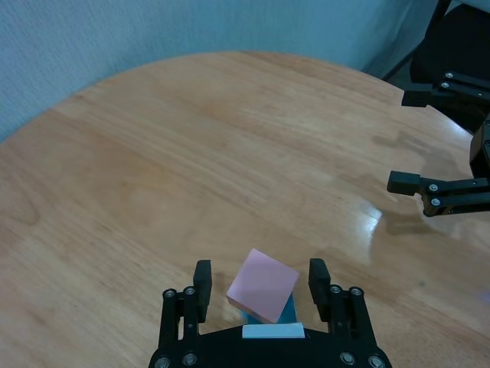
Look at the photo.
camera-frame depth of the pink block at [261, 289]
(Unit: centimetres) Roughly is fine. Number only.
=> 16
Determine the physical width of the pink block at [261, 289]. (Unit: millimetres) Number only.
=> 29
